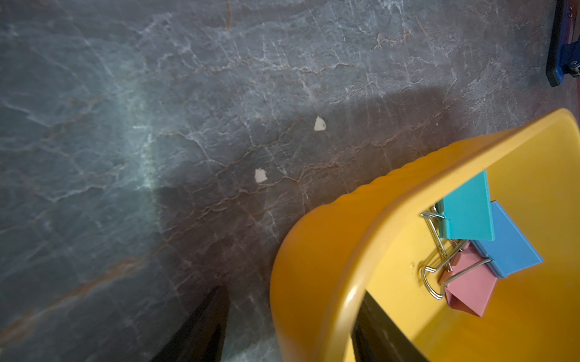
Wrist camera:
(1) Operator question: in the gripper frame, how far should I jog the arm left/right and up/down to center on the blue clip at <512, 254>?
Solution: Right: 19 cm, down: 4 cm.
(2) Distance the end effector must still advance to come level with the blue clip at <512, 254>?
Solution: Around 6 cm.
